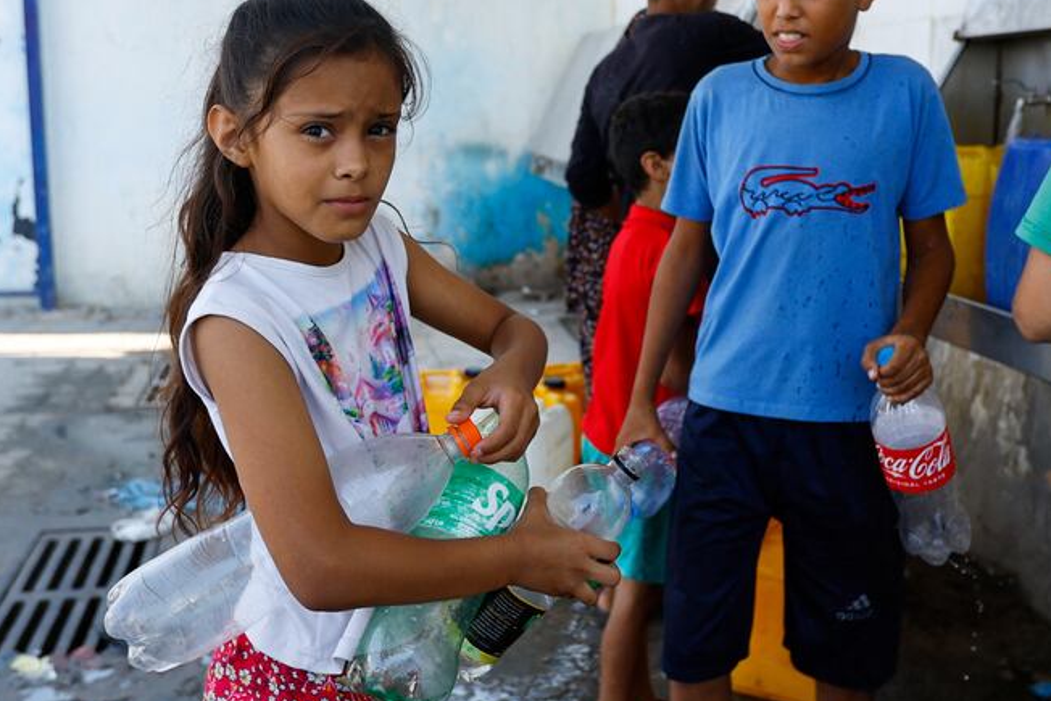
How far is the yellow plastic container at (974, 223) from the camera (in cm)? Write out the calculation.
Endpoints: (981, 144), (961, 298)
Real size ≈ 35.6 cm
Size in the image = √((981 - 961)² + (298 - 144)²) = 155 px
Focal length ≈ 1120 px
Depth = focal length × real size / size in the image = 1120 × 35.6 / 155 = 257.2 cm
